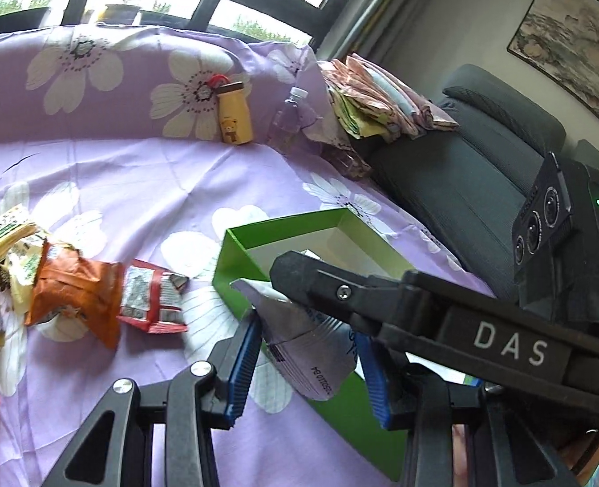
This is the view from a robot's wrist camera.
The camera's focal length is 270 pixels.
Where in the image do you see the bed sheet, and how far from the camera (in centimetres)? 134,189, 31.6 cm
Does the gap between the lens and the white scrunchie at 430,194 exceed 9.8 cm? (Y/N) Not in view
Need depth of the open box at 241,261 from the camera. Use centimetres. About 22.1 cm
